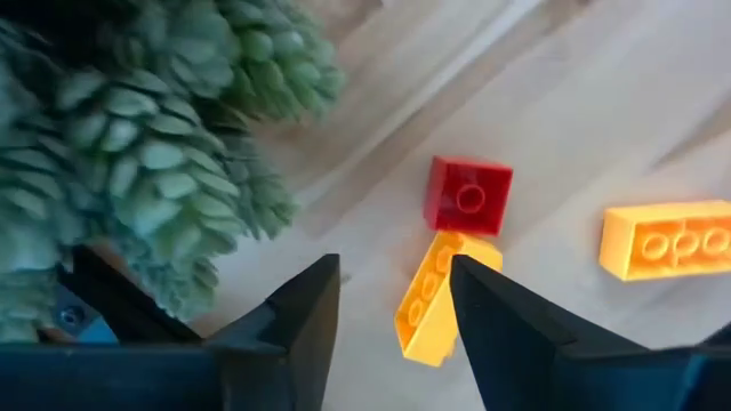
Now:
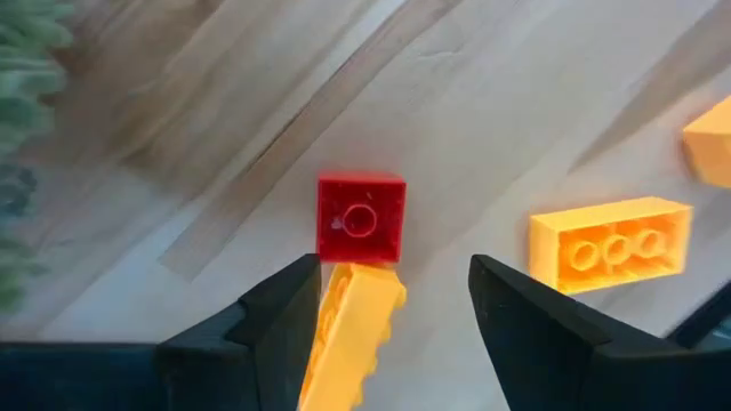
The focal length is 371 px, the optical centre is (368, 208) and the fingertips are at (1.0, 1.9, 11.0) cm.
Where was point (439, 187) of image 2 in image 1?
[535, 176]
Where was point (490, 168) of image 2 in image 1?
[579, 163]
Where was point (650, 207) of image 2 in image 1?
[719, 209]
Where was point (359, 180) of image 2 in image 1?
[475, 165]
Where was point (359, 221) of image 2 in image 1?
[468, 200]
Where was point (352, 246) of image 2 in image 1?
[461, 219]
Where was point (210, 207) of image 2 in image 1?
[340, 180]
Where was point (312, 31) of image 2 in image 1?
[441, 40]
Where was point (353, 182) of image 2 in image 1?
[470, 166]
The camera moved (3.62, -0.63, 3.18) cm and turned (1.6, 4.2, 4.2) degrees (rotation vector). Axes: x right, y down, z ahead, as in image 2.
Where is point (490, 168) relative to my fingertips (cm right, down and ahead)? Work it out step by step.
Same point in image 1: (579, 163)
Lens distortion: small
Without the rotation = (579, 163) rotated by (-1.6, -4.2, -4.2) degrees = (540, 161)
Shift in x = 540 - 490 = 50 px
Pixels from centre = 540 - 368 = 172 px
Depth = (focal length * move right - pixels from centre * move ahead) / shift = (371 * 3.62 - 172 * 3.18) / 50 = (1343.02 - 546.96) / 50 = 796.06 / 50 = 15.9 cm
Right of the camera = (x - centre x) * depth / focal length = (490 - 368) * 15.9 / 371 = 5.2 cm
Down from the camera = (y - centre y) * depth / focal length = (168 - 208) * 15.9 / 371 = -1.7 cm
From the fingertips = (right, down, depth) - fingertips = (5.2, -1.7, 15.9) - (1.0, 1.9, 11.0) = (4.2, -3.6, 4.9) cm
Between the fingers? no
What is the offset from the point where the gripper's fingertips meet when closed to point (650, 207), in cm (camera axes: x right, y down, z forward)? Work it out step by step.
Same point in image 1: (719, 209)
Lens distortion: small, but the parallax is too slight for a reliable depth
Depth by eye ~ 16.5 cm
Right of the camera ~ 12.7 cm
Down from the camera ~ -0.1 cm
From the fingertips = (right, down, depth) - fingertips = (12.7, -0.1, 16.5) - (1.0, 1.9, 11.0) = (11.7, -2.0, 5.5) cm
Between the fingers? no
